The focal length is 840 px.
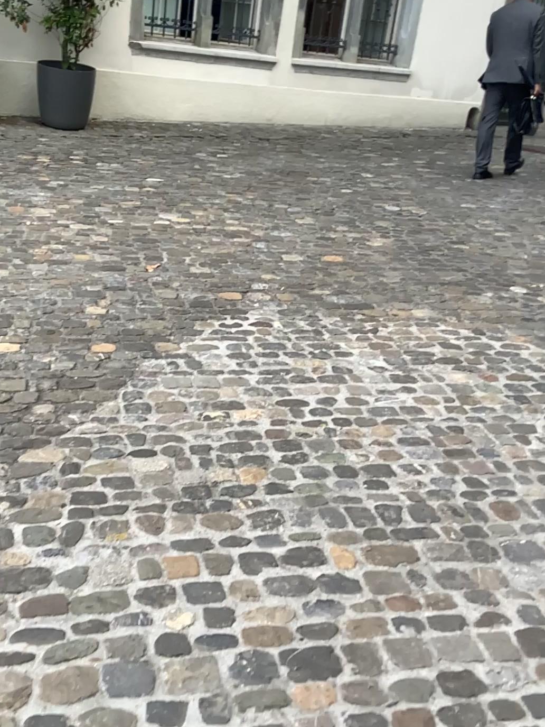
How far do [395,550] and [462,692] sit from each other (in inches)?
19.4

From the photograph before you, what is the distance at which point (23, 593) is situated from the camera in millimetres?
1911

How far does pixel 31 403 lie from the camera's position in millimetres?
2775

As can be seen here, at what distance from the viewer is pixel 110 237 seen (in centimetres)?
470

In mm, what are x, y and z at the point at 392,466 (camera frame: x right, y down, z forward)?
(371, 321, 2631)

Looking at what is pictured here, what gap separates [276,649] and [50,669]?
478 millimetres

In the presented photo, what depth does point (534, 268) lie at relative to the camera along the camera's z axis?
4.97 meters

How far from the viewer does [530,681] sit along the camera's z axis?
6.00ft

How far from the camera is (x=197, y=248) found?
4.64 m

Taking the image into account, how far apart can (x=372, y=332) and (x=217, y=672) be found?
2188mm

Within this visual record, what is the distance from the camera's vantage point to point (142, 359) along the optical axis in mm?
3182

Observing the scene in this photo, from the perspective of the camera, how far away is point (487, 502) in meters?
2.50

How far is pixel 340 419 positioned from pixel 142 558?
40.7 inches

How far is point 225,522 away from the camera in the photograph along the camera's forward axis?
2.25m

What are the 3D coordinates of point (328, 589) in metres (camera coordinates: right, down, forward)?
(0.13, 0.55, 2.03)

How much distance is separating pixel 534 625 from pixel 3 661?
120 cm

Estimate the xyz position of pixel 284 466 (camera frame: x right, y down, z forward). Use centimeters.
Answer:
(4, 31, 255)

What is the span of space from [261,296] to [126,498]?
6.11ft
